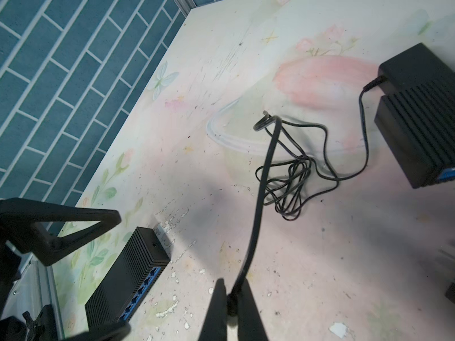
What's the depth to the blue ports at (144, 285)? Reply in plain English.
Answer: Maybe 10.0 inches.
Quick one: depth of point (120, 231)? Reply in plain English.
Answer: That's 13.9 inches.
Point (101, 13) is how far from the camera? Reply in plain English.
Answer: About 18.5 inches.
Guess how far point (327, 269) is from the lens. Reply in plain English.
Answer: About 6.6 inches from the camera.
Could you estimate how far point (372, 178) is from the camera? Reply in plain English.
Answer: 6.9 inches, roughly.
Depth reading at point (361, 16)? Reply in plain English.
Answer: Approximately 9.8 inches.
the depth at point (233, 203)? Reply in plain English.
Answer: Somewhere near 9.7 inches.
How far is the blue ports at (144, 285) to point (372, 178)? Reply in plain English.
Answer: Somewhere around 11.5 inches.
